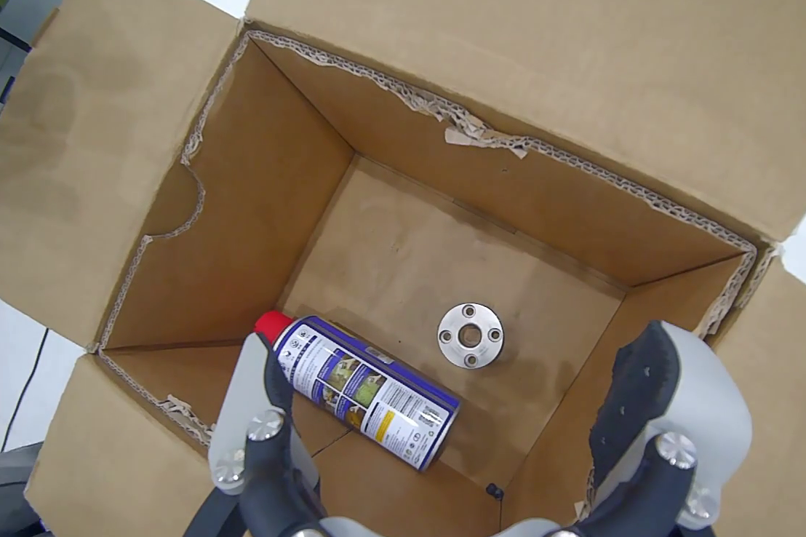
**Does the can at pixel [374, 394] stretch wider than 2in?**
yes

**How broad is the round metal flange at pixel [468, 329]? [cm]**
6cm

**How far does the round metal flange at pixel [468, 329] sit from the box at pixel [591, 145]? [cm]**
18cm

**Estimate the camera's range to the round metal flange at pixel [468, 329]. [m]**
0.30m

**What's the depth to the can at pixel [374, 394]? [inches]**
11in

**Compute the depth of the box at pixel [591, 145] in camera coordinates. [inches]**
6in

